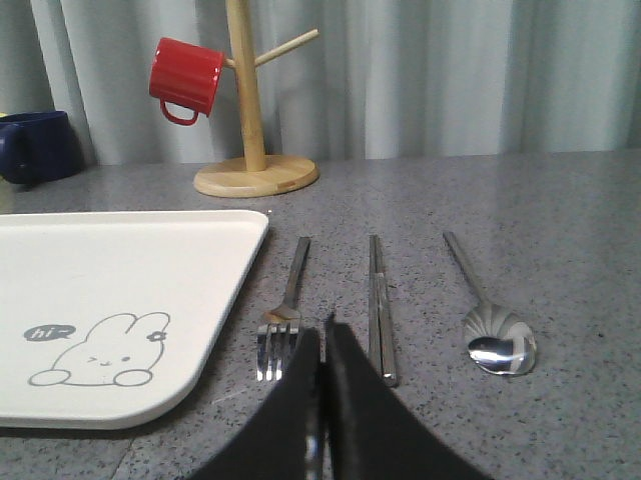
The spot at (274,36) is 157mm above the table.
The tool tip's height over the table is 99mm.
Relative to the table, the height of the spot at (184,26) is 174mm.
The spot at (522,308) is 0mm above the table.
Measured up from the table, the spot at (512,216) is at 0mm.
